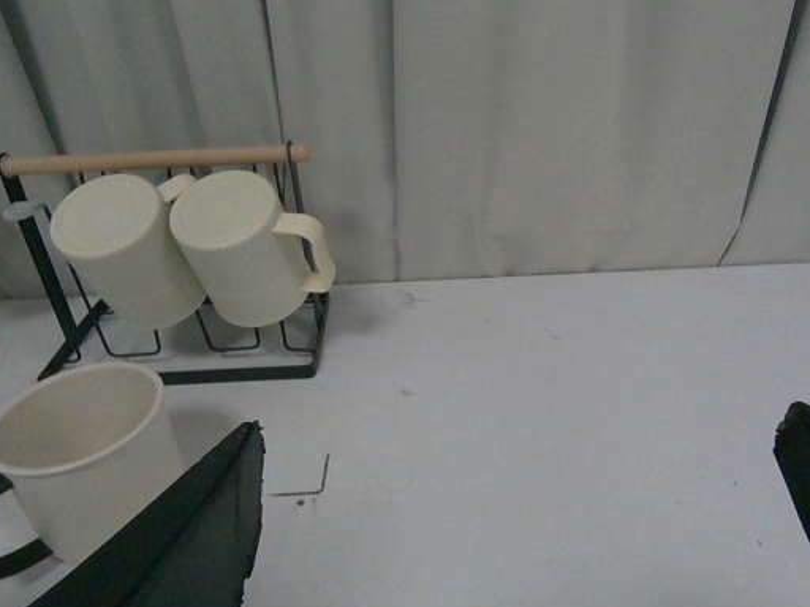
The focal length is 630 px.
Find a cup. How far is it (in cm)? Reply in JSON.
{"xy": [241, 241], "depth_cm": 41.9}
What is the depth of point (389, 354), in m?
0.550
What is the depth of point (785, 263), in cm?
67.5
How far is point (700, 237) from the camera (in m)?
0.641
